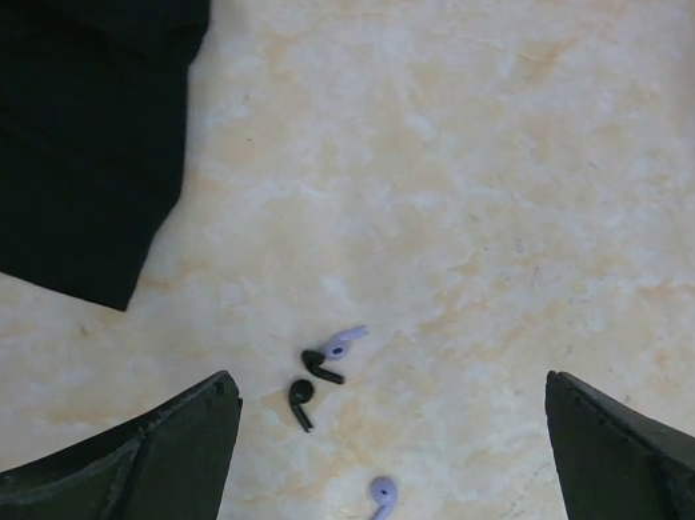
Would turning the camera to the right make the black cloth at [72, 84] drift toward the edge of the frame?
yes

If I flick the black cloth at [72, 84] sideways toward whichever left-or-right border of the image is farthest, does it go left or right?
right

